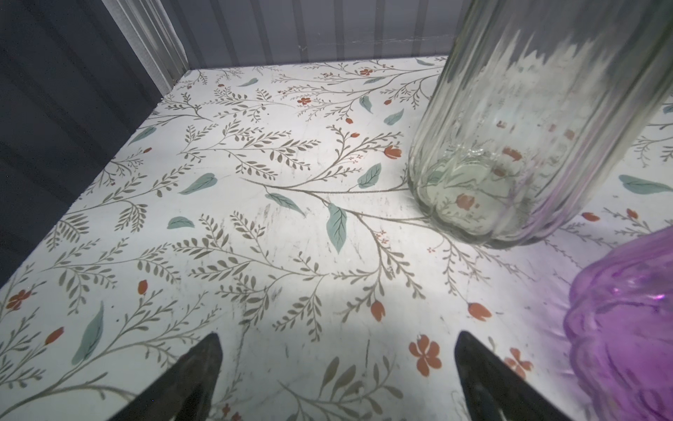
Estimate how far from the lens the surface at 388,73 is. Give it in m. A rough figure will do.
Its depth is about 0.30 metres.
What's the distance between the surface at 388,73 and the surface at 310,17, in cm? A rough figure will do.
Around 14 centimetres, point to point.
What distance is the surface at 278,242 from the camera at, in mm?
Looks like 169 millimetres.
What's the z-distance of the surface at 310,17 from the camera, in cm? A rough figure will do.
The surface at 310,17 sits about 33 centimetres away.
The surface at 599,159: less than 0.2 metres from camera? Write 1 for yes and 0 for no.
1
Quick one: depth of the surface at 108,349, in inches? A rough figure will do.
I'd estimate 5 inches.
